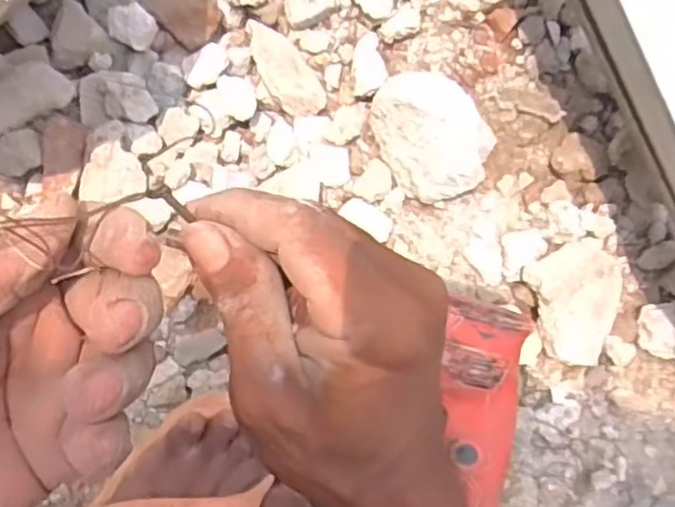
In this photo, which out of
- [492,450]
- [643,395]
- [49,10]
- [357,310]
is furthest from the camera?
[643,395]

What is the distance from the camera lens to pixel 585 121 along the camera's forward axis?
0.515 metres

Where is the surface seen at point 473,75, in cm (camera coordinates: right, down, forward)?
(10.2, -13.3, 49.0)

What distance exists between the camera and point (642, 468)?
1.695ft

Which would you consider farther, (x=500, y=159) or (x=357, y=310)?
(x=500, y=159)

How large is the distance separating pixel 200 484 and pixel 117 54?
30.3 cm

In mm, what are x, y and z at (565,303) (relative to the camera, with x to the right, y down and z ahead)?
(164, 36, 471)

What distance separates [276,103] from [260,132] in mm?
25

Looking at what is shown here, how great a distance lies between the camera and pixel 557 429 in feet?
1.635

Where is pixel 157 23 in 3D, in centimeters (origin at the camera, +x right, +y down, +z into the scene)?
(-12.7, -16.2, 46.1)

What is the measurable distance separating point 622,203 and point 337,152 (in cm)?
22.5

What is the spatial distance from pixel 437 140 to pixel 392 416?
276 millimetres

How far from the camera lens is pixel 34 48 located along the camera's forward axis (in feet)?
1.476

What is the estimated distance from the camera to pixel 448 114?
1.457 ft

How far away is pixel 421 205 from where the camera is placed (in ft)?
1.583

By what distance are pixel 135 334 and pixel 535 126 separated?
1.252ft

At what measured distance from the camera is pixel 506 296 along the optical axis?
498 mm

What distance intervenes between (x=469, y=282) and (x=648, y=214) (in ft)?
0.497

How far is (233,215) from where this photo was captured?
0.700ft

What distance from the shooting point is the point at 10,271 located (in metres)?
0.190

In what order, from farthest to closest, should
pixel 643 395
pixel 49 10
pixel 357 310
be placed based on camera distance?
1. pixel 643 395
2. pixel 49 10
3. pixel 357 310

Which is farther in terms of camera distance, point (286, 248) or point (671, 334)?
point (671, 334)
